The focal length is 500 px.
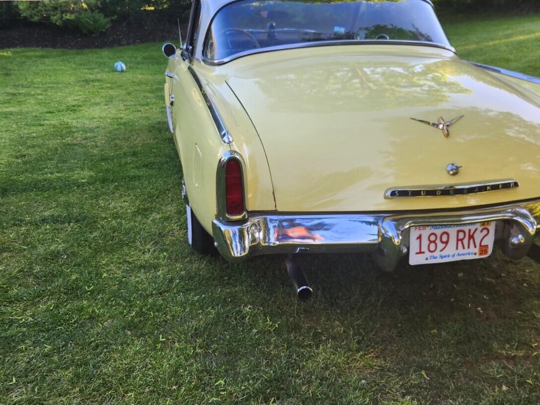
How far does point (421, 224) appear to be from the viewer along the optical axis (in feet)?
7.03

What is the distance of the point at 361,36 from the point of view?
11.5 ft

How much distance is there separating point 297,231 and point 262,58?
1.46 metres

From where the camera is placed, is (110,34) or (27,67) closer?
(27,67)

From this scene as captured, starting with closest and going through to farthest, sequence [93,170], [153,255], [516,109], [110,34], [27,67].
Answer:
1. [516,109]
2. [153,255]
3. [93,170]
4. [27,67]
5. [110,34]

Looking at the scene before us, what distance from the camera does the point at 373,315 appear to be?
258cm

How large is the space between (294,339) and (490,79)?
1922 millimetres

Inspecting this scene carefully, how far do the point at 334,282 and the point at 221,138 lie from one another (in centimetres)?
114

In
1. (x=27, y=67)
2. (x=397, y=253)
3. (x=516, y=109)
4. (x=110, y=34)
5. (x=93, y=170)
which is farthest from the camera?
(x=110, y=34)

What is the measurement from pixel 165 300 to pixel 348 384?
3.57ft

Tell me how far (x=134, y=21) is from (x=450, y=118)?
14140 millimetres

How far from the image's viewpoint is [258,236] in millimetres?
2154

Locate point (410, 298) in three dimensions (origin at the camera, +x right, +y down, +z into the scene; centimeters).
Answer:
(76, 52, 272)

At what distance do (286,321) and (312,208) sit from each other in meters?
0.67

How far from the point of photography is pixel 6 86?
870 cm

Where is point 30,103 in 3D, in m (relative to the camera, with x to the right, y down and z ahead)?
(-3.62, -1.49, 7.47)

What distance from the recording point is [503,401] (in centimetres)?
203

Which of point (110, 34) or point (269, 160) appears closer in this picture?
point (269, 160)

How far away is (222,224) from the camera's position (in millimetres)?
2183

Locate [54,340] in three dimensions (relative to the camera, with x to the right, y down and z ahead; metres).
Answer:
(-1.03, 0.66, 2.36)

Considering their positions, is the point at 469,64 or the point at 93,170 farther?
the point at 93,170

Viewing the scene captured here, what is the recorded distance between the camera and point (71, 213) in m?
3.72

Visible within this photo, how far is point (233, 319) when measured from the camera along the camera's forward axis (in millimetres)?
2531
